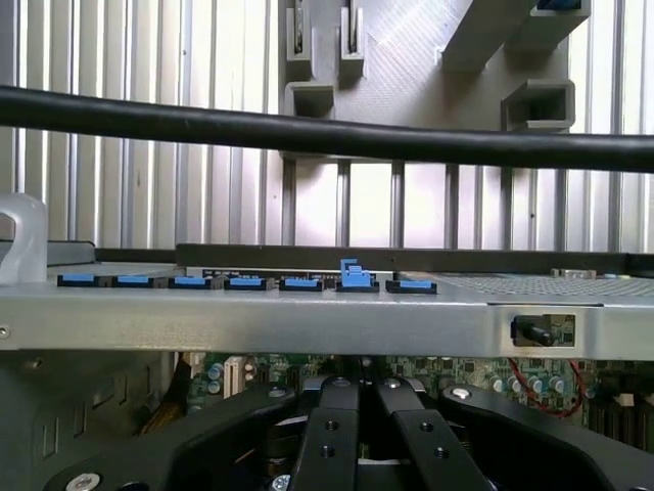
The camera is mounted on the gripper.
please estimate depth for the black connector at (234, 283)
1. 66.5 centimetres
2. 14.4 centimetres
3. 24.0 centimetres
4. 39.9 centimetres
2. 14.4 centimetres
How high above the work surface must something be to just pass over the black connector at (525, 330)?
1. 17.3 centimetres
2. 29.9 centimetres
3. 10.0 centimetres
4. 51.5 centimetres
1. 17.3 centimetres
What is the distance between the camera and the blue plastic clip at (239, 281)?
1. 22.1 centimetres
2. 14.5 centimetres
2. 14.5 centimetres
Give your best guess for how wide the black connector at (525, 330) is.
1.2 centimetres.
